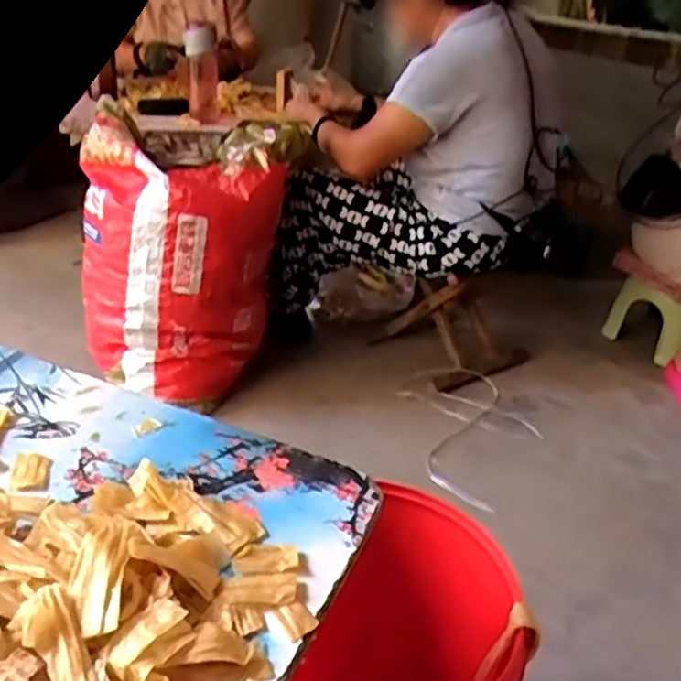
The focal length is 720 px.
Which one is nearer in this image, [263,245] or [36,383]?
[36,383]

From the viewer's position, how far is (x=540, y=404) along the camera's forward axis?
151.0cm

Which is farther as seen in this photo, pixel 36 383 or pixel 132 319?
pixel 132 319

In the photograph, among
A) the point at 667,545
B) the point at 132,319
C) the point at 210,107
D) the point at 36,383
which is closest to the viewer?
the point at 36,383

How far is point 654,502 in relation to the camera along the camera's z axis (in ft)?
4.171

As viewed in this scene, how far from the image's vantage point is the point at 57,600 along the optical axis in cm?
40.9

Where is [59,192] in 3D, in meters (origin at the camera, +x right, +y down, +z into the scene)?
(-0.733, -0.385, 1.863)

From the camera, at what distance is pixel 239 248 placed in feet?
4.162

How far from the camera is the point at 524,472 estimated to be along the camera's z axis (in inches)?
51.38

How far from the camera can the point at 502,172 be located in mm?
1270

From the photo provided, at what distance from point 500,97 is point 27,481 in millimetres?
994

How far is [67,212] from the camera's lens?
1900mm

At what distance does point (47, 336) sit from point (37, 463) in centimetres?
107.8

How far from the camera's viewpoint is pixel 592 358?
1.669 meters

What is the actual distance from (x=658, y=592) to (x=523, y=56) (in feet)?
2.919

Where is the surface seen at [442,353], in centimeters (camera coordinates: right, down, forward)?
(21.9, 2.8, 153.2)

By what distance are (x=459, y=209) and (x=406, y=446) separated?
473mm

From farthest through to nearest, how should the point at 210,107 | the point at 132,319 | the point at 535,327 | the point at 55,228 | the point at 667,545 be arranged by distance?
the point at 55,228 > the point at 535,327 > the point at 210,107 > the point at 132,319 > the point at 667,545

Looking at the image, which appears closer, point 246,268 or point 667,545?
point 667,545

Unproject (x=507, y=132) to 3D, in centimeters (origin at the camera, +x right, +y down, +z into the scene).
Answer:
(28.9, -36.1, 124.0)

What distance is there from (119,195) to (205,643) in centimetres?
96.1

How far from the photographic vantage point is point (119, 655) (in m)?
0.400

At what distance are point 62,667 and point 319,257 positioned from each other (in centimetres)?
112.0
